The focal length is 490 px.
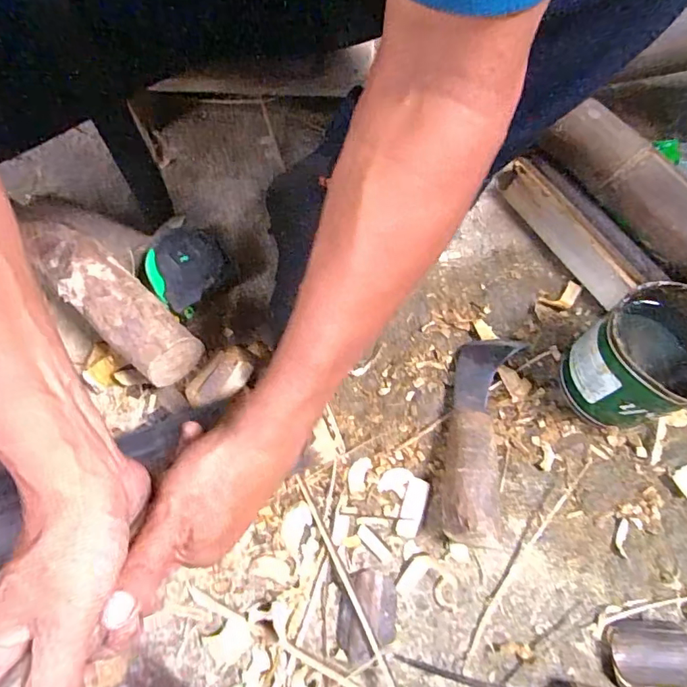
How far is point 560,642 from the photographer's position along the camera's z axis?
15.84 inches

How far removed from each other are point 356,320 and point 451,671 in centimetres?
30.7

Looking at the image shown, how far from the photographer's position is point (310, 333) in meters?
0.285

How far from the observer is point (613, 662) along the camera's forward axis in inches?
15.24

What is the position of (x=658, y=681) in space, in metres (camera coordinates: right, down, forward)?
(0.248, 0.264, 0.387)

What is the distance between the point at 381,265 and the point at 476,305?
265mm

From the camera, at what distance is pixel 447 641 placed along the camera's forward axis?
0.406 metres

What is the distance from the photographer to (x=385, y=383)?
0.487 meters

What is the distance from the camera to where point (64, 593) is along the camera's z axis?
264 millimetres

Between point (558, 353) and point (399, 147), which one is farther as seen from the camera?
point (558, 353)

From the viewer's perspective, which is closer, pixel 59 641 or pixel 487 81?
pixel 487 81

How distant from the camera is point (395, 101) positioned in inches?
9.62

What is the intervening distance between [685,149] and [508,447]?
43.3 centimetres

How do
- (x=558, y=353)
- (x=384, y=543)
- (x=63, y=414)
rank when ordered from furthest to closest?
(x=558, y=353)
(x=384, y=543)
(x=63, y=414)

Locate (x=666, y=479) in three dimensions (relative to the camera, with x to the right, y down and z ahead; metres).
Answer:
(0.298, 0.124, 0.440)

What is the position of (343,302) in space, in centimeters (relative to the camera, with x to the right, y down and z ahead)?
(0.1, -2.4, 27.3)

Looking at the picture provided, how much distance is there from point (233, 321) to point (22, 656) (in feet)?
0.998

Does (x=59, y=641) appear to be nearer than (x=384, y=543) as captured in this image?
Yes

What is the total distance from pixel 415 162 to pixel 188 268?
1.007 ft

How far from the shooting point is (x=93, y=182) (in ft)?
1.869

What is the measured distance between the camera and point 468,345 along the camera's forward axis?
496 mm

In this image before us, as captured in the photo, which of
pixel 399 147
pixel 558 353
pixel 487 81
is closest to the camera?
pixel 487 81

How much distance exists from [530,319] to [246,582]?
0.361 m
